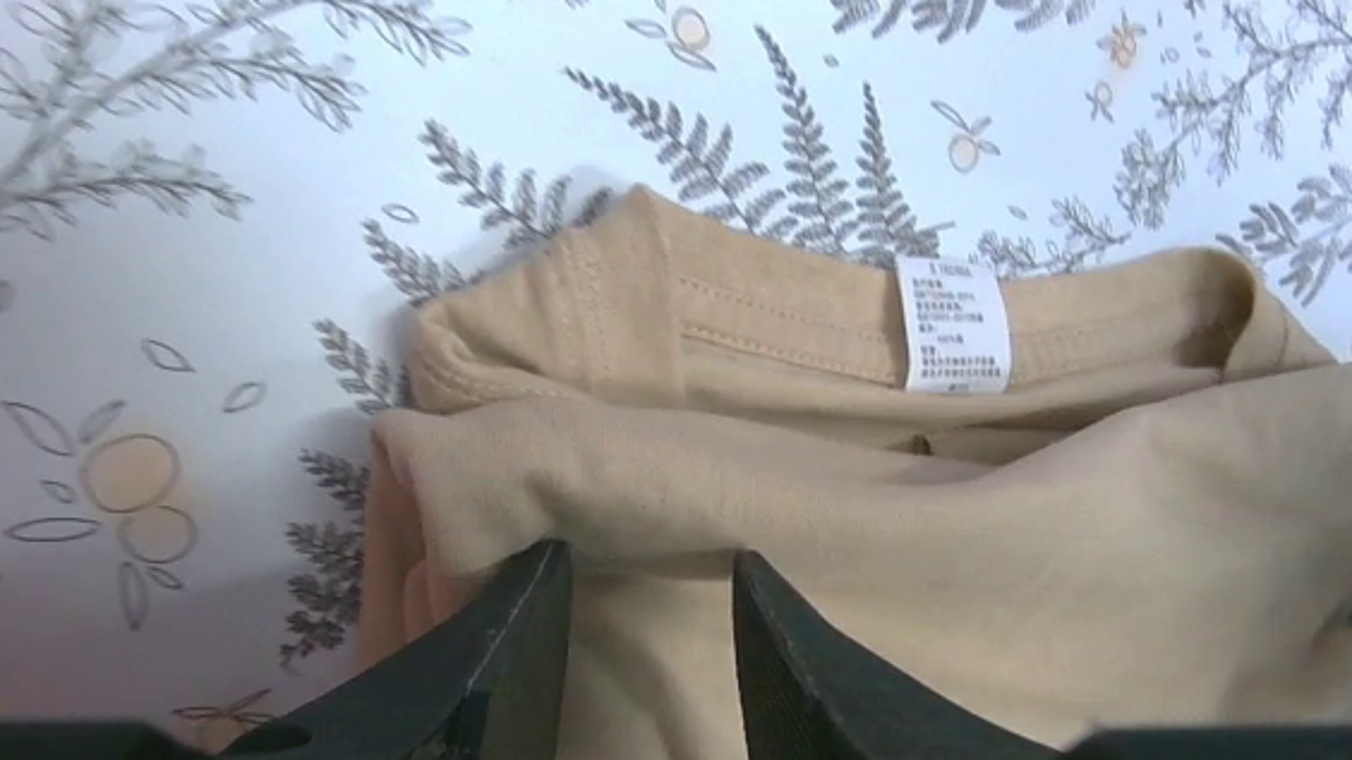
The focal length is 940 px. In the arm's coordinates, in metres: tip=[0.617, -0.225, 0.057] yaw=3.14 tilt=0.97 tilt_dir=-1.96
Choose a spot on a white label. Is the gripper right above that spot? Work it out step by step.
White label: at (955, 312)
Where the gripper would land: (619, 562)
Gap right in the picture ≈ 0.085 m
Gap up in the picture ≈ 0.048 m
Picture right, in the arm's axes = (cos(yaw), sin(yaw)) = (cos(3.14), sin(3.14)) = (-1.000, 0.002)
Picture up, in the arm's axes = (-sin(yaw), cos(yaw)) = (-0.002, -1.000)
Move = gap right × picture right + gap up × picture up = 0.085 × (-1.000, 0.002) + 0.048 × (-0.002, -1.000) = (-0.085, -0.048) m
Target = tip + move = (0.617, -0.225) + (-0.085, -0.048) = (0.532, -0.273) m
Distance to move = √((-0.085)² + (-0.048)²) = 0.098 m
Lined up (within 0.02 m)? 0.098 ≥ 0.02, so no
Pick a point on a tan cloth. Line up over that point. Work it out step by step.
Tan cloth: at (667, 396)
Where the gripper would land: (619, 562)
Gap right in the picture ≈ 0.013 m
Gap up in the picture ≈ 0.028 m
Picture right, in the arm's axes = (cos(yaw), sin(yaw)) = (cos(3.14), sin(3.14)) = (-1.000, 0.002)
Picture up, in the arm's axes = (-sin(yaw), cos(yaw)) = (-0.002, -1.000)
Move = gap right × picture right + gap up × picture up = 0.013 × (-1.000, 0.002) + 0.028 × (-0.002, -1.000) = (-0.013, -0.028) m
Target = tip + move = (0.617, -0.225) + (-0.013, -0.028) = (0.604, -0.253) m
Distance to move = √((-0.013)² + (-0.028)²) = 0.031 m
Already lined up (within 0.02 m)? 0.031 ≥ 0.02, so no
